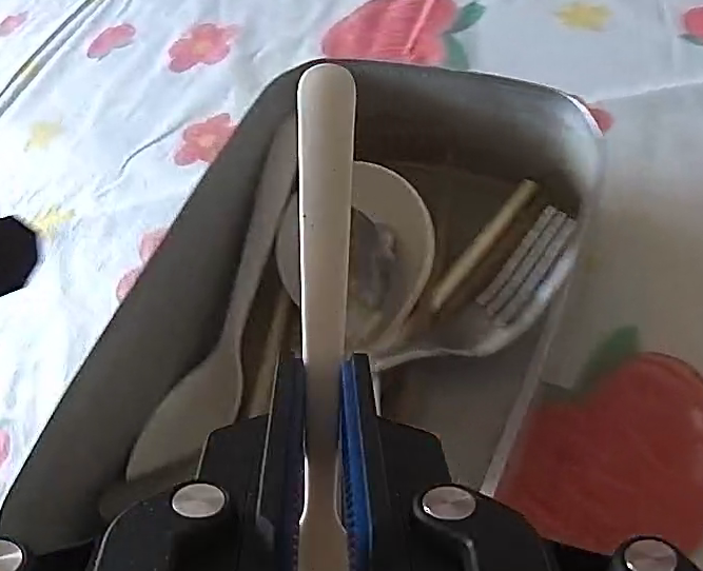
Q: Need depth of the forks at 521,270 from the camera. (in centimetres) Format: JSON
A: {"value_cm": 22.6}
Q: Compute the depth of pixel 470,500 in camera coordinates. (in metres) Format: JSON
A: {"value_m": 0.084}
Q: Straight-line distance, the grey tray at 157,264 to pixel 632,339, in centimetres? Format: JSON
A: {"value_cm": 15.7}
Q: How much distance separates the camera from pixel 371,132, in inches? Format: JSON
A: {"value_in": 9.9}
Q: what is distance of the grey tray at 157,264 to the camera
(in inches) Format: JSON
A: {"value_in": 7.8}
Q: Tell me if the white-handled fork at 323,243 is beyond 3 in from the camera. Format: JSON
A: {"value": true}
